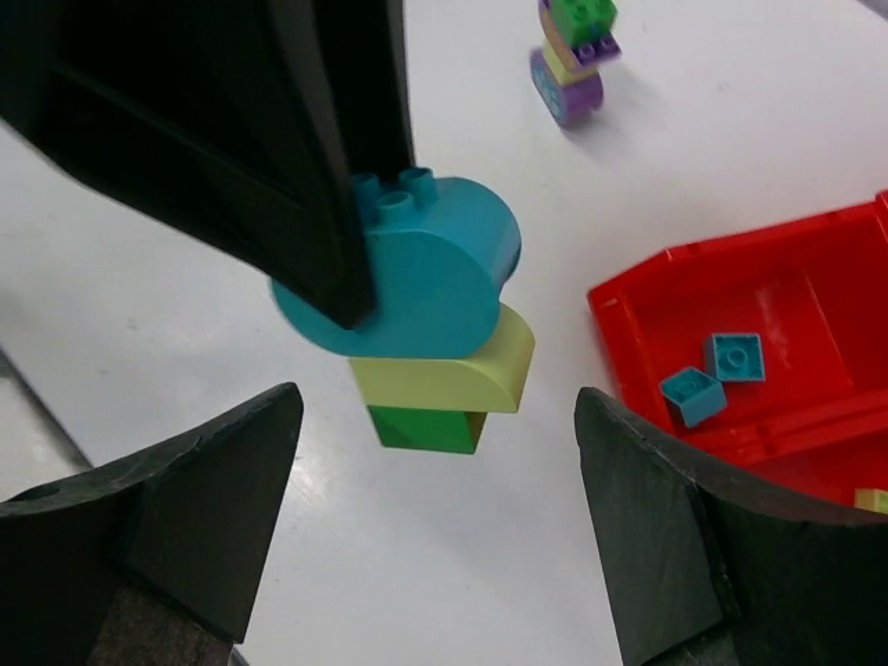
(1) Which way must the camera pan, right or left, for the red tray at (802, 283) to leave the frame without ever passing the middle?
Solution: left
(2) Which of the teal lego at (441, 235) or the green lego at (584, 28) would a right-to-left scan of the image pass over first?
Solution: the green lego
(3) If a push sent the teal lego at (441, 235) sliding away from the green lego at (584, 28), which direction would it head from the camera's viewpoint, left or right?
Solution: left
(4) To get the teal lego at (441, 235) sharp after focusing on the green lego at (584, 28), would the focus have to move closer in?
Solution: yes
